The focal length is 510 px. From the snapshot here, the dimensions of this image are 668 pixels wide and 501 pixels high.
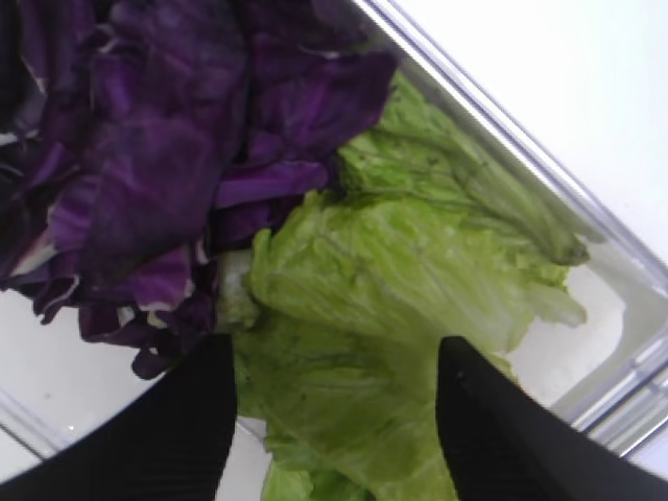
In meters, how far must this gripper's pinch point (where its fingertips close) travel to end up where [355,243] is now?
0.03

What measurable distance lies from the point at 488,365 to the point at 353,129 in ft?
0.22

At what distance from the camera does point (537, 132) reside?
0.15 metres

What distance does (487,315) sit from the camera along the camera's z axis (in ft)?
0.44

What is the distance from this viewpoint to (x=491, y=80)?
0.494 feet

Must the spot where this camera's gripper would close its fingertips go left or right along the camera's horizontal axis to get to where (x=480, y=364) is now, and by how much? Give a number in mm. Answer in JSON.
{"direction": "right", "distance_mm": 29}

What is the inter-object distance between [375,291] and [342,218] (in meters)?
0.02

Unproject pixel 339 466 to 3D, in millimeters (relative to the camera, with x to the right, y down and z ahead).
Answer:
(1, 62, 137)

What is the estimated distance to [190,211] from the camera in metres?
0.13

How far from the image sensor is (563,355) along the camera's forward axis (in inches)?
6.61

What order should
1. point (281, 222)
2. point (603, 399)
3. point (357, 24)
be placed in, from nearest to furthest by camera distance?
point (357, 24) < point (281, 222) < point (603, 399)

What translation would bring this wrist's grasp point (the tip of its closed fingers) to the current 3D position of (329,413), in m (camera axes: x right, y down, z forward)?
(-0.002, 0.016, 0.019)

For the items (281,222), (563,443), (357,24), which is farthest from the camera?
(281,222)

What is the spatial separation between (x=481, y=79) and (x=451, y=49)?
0.01m

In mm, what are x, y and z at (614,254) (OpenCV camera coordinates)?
(82, 6, 152)

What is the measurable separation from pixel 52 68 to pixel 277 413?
0.363 feet

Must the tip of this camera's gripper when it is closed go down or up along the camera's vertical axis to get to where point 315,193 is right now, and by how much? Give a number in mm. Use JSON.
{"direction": "up", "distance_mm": 44}

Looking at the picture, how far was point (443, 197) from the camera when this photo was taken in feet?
0.45

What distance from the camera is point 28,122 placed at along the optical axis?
0.15m

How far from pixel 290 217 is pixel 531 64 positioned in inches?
3.29

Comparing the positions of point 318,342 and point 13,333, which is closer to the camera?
point 318,342

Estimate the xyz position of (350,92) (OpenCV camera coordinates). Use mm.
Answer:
(3, -36, 130)

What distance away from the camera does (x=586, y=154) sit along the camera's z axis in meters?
0.15

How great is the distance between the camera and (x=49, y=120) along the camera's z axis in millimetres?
142

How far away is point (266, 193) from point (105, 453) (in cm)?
7.6

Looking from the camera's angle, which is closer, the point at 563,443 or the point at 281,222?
the point at 563,443

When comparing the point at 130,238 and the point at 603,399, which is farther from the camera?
the point at 603,399
